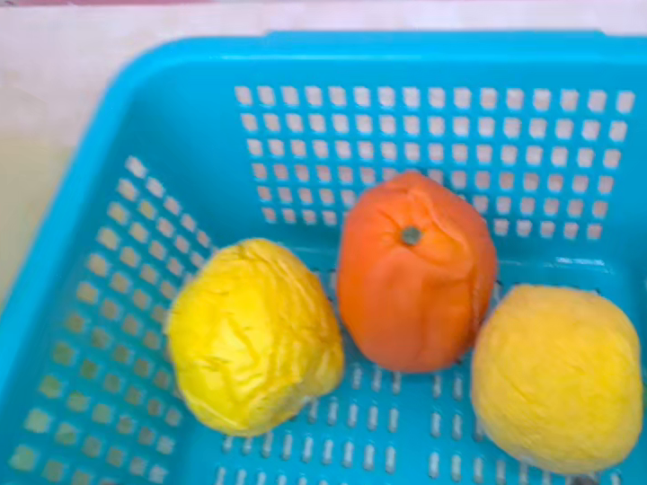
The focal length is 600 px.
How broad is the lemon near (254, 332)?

~6.5 cm

